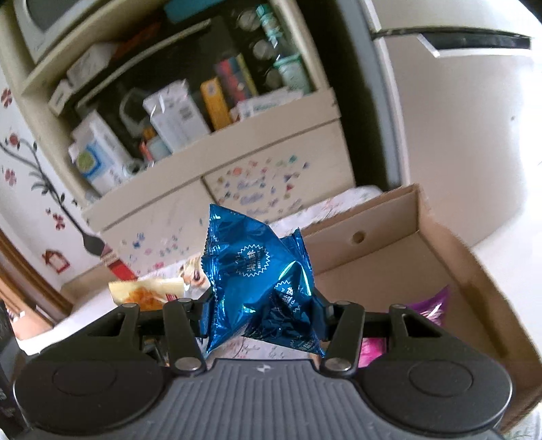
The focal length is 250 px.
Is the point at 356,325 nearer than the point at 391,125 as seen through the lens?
Yes

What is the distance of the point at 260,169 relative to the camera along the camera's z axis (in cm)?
44.5

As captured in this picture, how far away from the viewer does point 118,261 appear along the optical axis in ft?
2.297

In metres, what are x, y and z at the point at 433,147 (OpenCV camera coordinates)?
(0.279, -0.128, 0.359)

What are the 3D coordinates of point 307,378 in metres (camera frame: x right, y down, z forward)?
(0.009, 0.037, 0.050)

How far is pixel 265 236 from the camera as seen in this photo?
12.9 cm

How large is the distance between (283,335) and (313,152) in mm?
381

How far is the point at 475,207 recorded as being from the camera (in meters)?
0.455

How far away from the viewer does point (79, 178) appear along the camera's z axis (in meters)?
0.412

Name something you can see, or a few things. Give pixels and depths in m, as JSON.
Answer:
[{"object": "blue foil snack packet", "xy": [257, 281], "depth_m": 0.115}, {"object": "cardboard box", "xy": [391, 257], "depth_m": 0.310}]

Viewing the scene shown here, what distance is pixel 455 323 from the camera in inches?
8.11

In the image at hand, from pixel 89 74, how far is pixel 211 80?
0.275 metres

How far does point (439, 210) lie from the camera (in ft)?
1.444

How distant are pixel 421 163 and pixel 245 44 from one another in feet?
1.250

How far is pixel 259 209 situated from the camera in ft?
1.602

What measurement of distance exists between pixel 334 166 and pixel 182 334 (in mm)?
446

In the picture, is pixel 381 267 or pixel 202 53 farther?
pixel 202 53

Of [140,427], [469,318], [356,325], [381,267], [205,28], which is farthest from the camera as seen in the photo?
[205,28]
